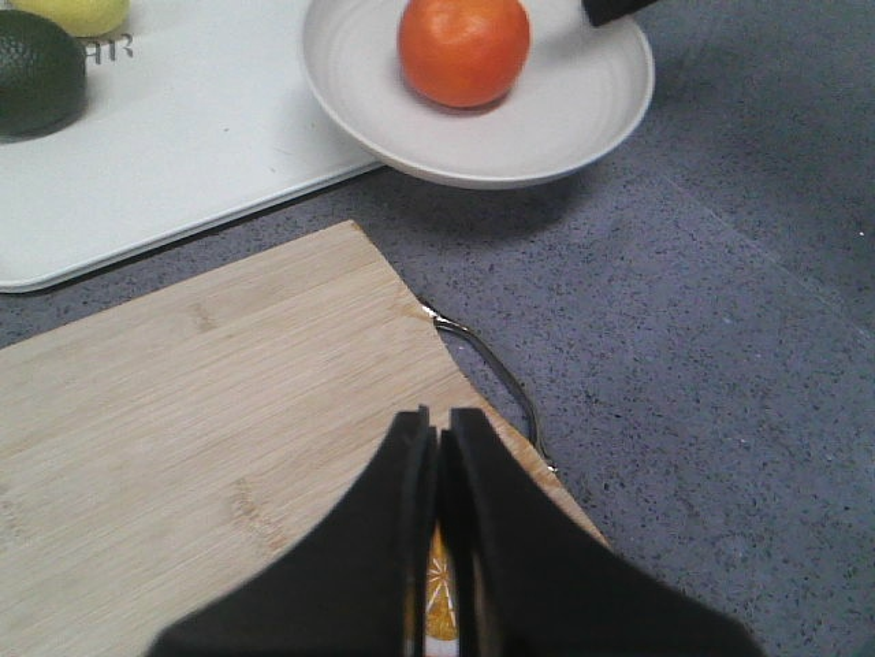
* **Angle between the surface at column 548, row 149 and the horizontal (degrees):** 12
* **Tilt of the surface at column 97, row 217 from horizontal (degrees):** 1
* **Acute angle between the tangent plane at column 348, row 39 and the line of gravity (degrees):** 63
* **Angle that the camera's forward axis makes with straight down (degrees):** 37
